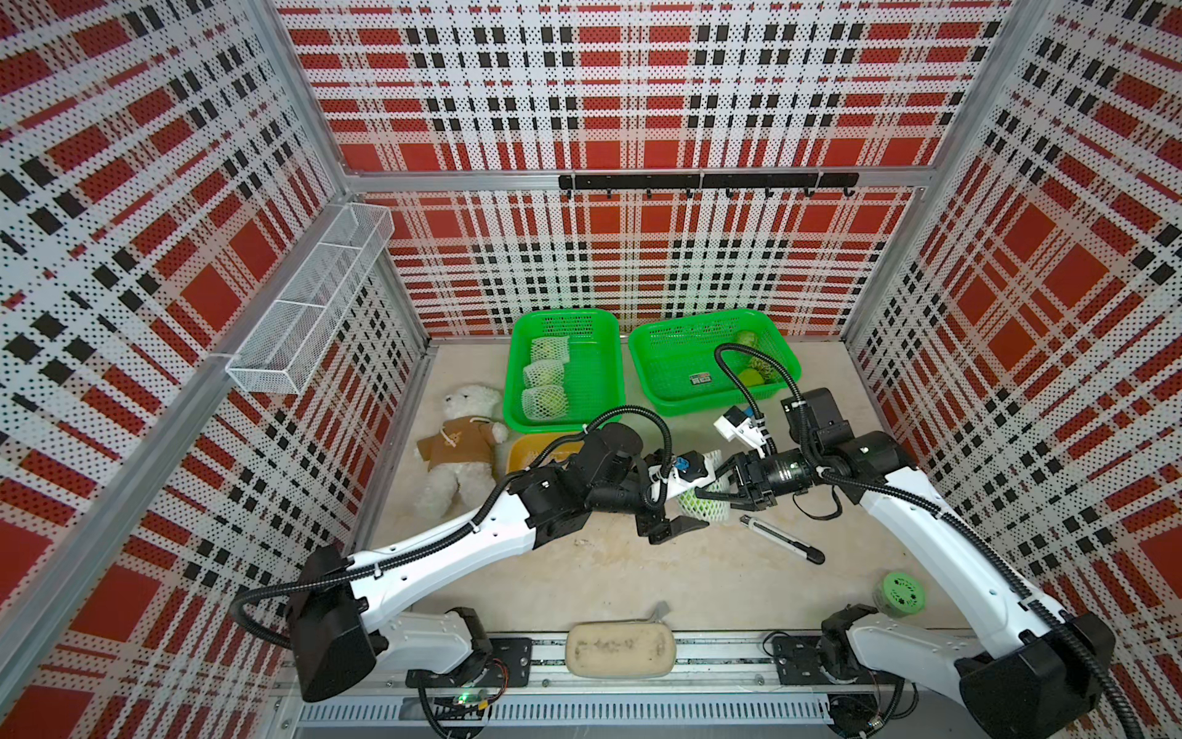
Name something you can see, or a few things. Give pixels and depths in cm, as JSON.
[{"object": "black pen tool", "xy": [810, 552], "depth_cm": 86.0}, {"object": "beige sponge block", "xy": [599, 649], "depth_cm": 72.6}, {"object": "black hook rail", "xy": [689, 182], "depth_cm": 90.0}]
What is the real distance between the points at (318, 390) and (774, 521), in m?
0.923
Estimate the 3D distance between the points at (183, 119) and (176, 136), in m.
0.032
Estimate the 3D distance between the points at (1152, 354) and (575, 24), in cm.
93.1
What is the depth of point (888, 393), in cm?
111.3
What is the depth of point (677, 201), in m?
0.976
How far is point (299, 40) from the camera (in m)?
0.746
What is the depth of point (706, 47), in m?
0.754
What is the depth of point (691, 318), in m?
1.264
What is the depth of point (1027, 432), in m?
0.736
